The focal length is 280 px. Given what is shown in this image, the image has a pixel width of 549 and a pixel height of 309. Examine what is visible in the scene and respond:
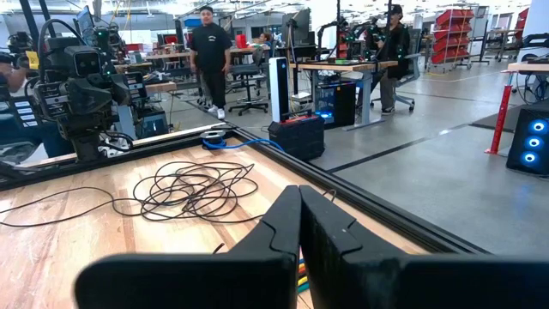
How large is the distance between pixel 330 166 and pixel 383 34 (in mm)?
1921

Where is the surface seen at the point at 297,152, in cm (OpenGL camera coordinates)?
(21.2, 0.7, -248.5)

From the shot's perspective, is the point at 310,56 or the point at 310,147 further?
the point at 310,56

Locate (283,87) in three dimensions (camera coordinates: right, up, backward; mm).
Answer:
(90, 589, -2509)

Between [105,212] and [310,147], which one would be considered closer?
[105,212]

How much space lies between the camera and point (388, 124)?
3393 mm

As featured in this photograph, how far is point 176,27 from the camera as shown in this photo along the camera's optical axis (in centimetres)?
442.4

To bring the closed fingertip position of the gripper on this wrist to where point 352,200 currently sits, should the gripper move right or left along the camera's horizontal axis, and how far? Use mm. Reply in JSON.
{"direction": "right", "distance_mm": 115}

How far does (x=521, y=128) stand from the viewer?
6.634 feet

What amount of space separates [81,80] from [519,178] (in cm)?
262.3

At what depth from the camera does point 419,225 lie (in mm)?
365

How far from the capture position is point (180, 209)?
467 millimetres

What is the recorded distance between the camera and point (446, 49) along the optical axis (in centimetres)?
442.0

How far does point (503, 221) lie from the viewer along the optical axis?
157.9 cm

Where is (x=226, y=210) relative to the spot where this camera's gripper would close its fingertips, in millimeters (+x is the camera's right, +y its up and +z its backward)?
(-87, -75, -342)

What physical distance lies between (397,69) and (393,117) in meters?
0.60

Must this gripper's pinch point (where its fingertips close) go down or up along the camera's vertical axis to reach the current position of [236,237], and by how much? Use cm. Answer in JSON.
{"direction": "down", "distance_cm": 9.9}

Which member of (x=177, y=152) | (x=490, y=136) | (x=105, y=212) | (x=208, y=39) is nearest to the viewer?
(x=105, y=212)

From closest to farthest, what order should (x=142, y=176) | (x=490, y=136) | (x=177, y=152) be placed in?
(x=142, y=176)
(x=177, y=152)
(x=490, y=136)

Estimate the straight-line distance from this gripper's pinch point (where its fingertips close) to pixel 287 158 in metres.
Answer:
0.48

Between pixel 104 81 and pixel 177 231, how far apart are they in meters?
0.34

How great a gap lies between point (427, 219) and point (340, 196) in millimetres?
1468

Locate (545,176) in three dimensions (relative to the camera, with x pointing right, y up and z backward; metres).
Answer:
(1.975, -0.170, -1.988)

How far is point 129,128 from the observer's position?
1.99m

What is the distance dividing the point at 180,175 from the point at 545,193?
2.33m

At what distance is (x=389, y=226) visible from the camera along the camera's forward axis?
38.0 centimetres

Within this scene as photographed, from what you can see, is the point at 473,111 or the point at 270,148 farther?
the point at 473,111
